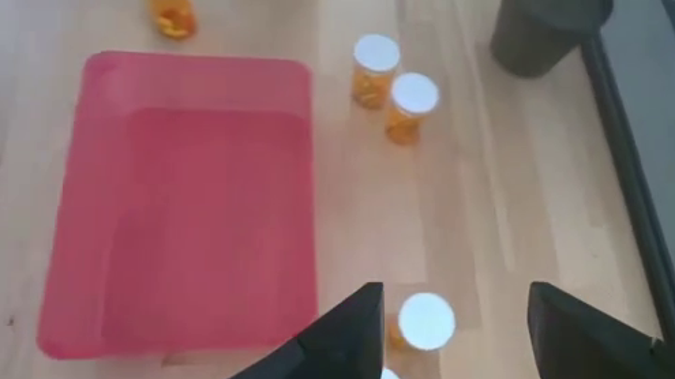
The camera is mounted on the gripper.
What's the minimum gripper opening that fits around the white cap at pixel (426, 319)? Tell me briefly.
Around 4.6 centimetres, I'd say.
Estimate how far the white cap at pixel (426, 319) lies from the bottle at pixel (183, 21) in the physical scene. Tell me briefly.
Roughly 39.0 centimetres in a straight line.
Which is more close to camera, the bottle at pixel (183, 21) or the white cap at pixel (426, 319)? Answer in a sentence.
Pretty sure it's the white cap.
